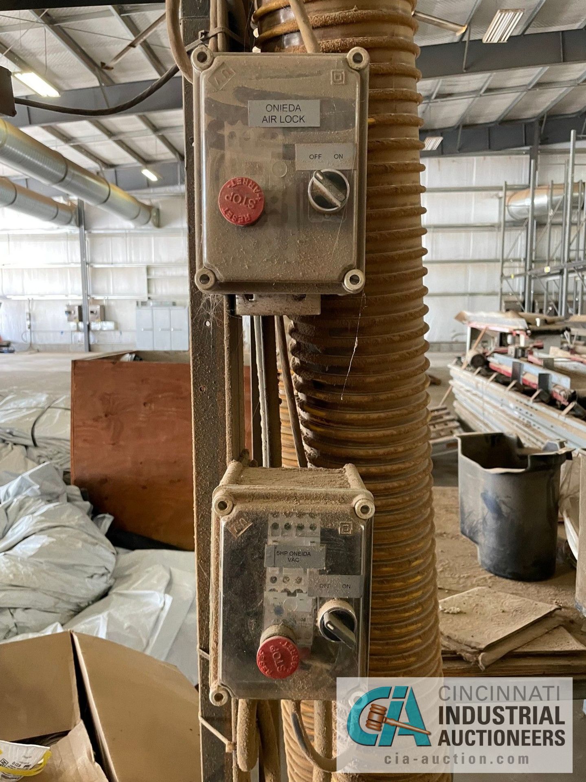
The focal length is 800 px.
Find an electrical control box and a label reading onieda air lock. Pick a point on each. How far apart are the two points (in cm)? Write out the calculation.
Electrical control box: at (281, 172), depth ≈ 83.5 cm
Label reading onieda air lock: at (283, 113), depth ≈ 82.8 cm
Gap across the image ≈ 6.0 cm
Depth gap = 83.5 − 82.8 = 0.7 cm
Distance = √(gap across the image² + depth gap²) = √(6.0² + 0.7²) = 6.0 cm
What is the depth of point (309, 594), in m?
0.831
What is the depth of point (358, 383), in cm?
101.3
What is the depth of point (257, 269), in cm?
84.8
